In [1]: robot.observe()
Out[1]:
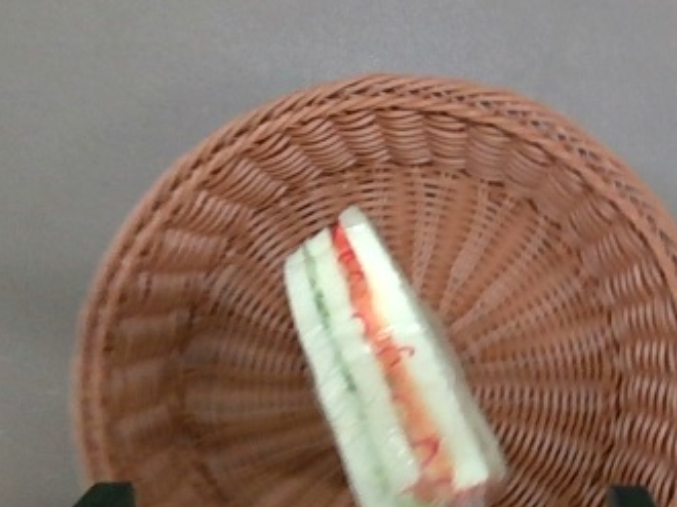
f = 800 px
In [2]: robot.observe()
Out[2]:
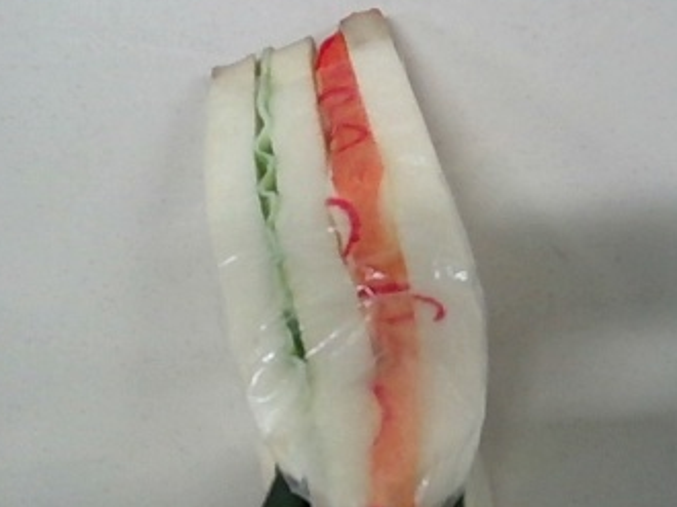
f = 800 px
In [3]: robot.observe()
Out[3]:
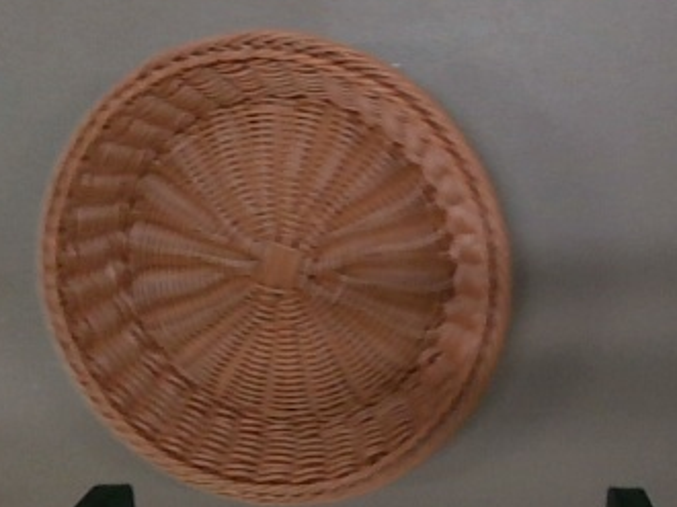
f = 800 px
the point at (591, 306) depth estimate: 20.0 inches.
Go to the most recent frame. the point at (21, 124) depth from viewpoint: 22.3 inches.
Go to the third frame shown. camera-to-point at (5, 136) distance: 22.5 inches.
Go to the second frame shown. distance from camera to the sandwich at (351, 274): 6.0 inches.
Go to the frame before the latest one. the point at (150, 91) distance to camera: 8.4 inches.
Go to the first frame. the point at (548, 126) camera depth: 13.5 inches.
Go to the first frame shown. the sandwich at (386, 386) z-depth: 12.3 inches.
